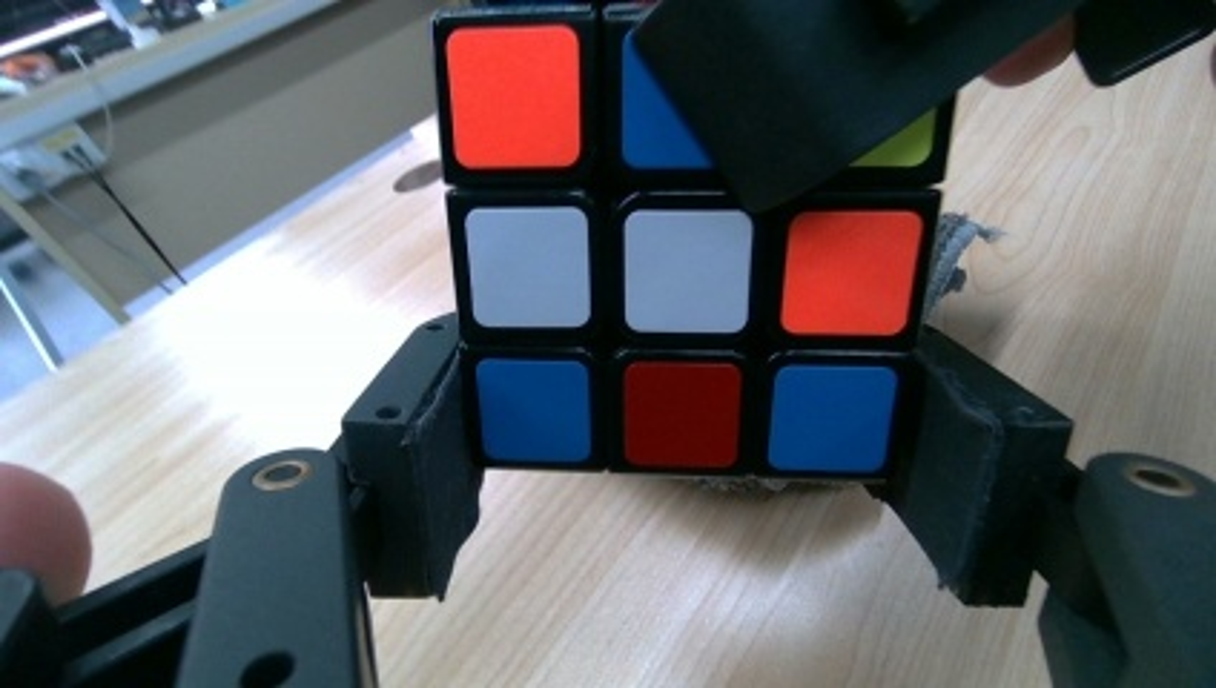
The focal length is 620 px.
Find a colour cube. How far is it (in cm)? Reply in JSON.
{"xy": [689, 328], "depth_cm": 8.0}
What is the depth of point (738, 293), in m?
0.078
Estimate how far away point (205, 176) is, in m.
1.388
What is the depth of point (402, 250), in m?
0.382
